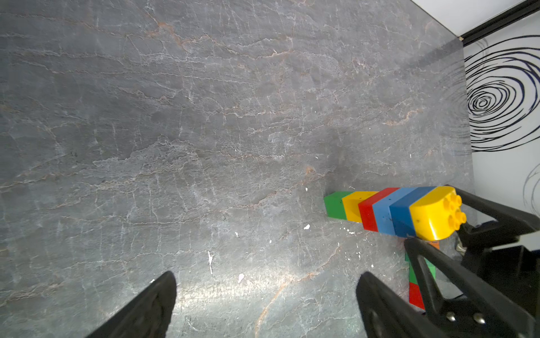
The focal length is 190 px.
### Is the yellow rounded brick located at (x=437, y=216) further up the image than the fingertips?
Yes

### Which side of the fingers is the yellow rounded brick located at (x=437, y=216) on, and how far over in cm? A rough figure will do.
Right 16 centimetres

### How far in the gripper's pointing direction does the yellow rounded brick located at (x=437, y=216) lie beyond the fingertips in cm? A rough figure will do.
7 centimetres

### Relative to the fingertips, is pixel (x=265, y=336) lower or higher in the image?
Lower

